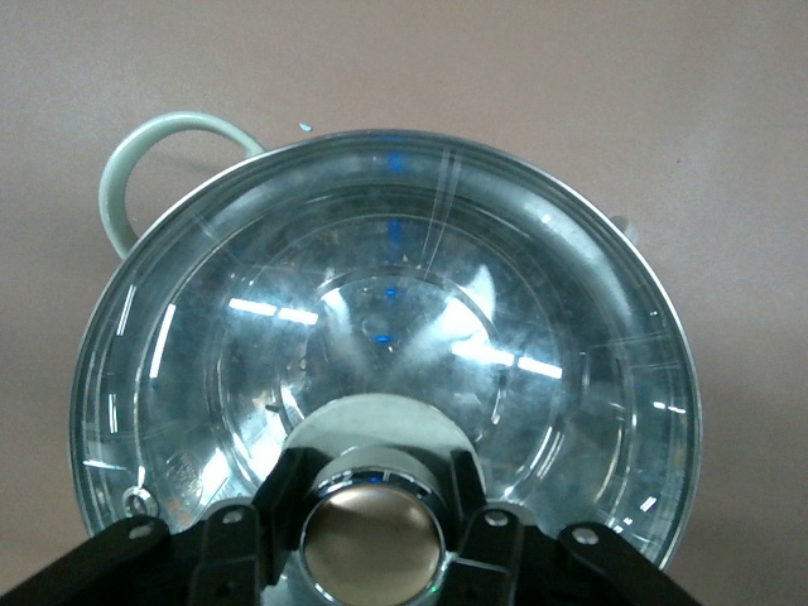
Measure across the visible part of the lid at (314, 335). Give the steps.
Real span ~ 22.9 cm
Edge pixels: (90, 322), (690, 357)
Span in pixels = sqrt((690 - 90)**2 + (357 - 322)**2) = 601 px
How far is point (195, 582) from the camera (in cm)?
8.6
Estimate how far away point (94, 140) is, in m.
0.305
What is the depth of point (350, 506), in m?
0.129
